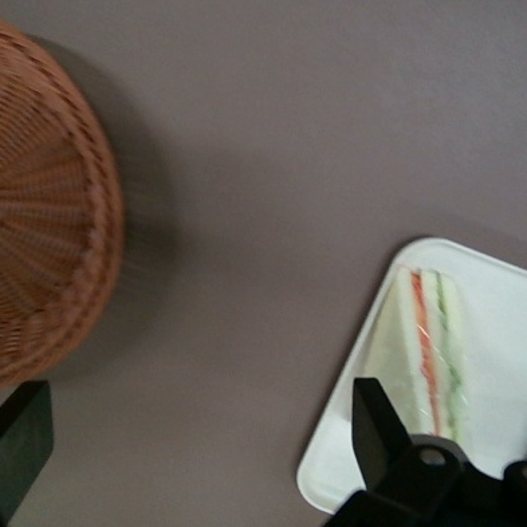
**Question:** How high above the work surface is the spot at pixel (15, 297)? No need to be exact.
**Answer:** It's 18 millimetres up.

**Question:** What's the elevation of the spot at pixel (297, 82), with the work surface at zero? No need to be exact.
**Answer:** It's 0 millimetres up.

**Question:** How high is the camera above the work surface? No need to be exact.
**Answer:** It's 403 millimetres up.

